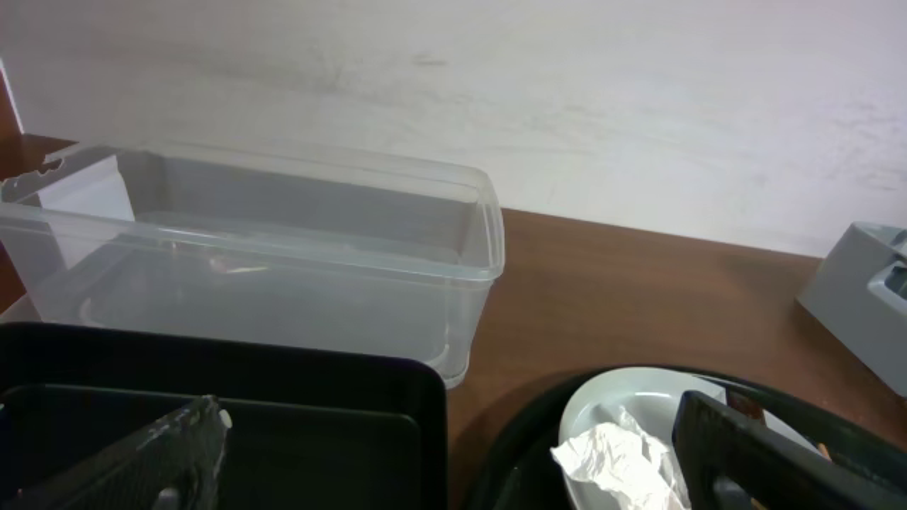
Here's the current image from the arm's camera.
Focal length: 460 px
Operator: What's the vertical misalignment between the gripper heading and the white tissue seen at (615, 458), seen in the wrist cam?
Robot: For the arm to point straight at the white tissue seen at (615, 458), its up/down shift in the gripper's own frame is 6.8 inches down.
